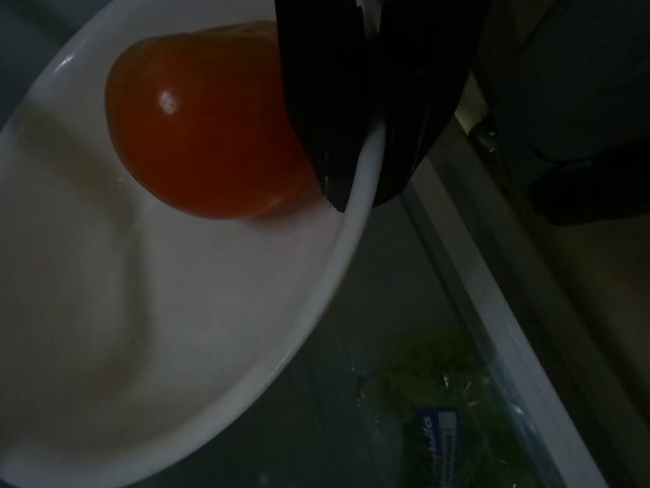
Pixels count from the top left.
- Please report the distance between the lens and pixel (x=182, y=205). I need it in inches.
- Its depth is about 4.2 in.
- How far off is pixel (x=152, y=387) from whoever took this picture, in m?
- Looks like 0.127 m.
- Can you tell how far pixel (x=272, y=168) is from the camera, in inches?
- That's 4.0 in.
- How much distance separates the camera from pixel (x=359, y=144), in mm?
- About 74 mm from the camera.
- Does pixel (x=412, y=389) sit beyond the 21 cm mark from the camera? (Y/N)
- Y
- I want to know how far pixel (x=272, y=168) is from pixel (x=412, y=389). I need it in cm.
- Just about 27.4 cm.
